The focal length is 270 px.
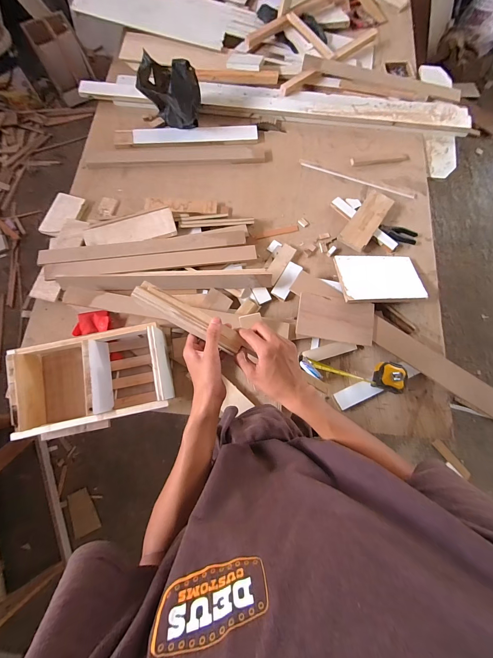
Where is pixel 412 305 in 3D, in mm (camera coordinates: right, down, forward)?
(506, -72, 832)

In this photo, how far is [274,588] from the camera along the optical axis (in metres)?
0.221

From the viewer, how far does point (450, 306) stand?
5.385 ft

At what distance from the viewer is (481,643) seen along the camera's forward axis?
172 millimetres

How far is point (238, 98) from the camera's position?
3.253ft

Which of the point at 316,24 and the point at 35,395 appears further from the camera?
the point at 316,24

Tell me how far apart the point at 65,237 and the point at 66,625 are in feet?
2.970

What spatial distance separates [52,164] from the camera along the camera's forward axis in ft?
5.886

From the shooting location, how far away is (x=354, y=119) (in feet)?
3.170

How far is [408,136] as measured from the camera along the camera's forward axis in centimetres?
97.9

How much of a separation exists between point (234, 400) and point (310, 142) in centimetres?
93.2

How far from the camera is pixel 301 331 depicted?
2.526 feet

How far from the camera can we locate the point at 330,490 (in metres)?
0.345

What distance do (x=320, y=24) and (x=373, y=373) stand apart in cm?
134.9

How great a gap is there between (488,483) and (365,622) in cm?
184.1

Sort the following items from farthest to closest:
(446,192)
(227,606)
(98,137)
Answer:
1. (446,192)
2. (98,137)
3. (227,606)

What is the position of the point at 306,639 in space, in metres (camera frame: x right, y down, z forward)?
(0.041, 0.212, 0.187)

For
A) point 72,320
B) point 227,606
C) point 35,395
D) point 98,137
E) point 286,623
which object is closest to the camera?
point 286,623

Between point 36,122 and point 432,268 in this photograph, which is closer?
point 432,268

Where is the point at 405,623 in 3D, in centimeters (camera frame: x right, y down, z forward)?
(11.0, 20.3, 18.9)

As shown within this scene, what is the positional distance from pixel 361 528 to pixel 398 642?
0.092m

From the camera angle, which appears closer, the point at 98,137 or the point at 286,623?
the point at 286,623

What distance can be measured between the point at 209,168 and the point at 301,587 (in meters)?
1.086
